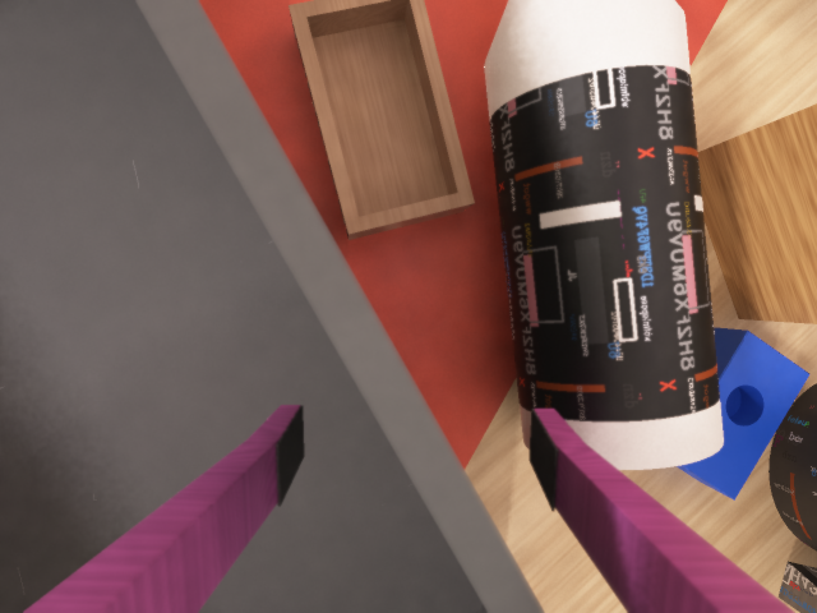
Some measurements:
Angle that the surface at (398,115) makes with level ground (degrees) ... 0°
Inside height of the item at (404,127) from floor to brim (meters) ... 0.016 m
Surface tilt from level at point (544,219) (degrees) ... 53°
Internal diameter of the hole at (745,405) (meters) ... 0.017 m
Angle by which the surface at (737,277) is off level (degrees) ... 90°
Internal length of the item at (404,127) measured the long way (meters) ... 0.074 m
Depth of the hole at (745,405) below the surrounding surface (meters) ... 0.012 m
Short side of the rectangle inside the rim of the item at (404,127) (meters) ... 0.039 m
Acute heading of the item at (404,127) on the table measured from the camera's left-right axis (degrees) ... 75°
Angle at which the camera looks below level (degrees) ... 83°
